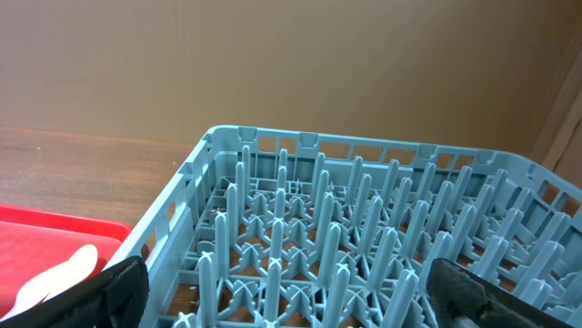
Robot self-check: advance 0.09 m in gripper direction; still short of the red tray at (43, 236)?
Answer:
Yes.
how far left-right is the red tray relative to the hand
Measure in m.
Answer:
Left 0.289 m.
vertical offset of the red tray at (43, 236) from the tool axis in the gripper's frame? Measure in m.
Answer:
Down 0.149 m.
